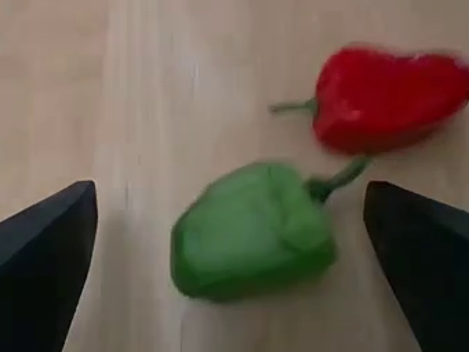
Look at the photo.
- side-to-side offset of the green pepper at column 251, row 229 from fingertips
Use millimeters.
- 2 mm to the right
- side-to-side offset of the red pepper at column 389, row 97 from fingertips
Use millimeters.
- 35 mm to the right
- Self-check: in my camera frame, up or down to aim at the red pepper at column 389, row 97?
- up
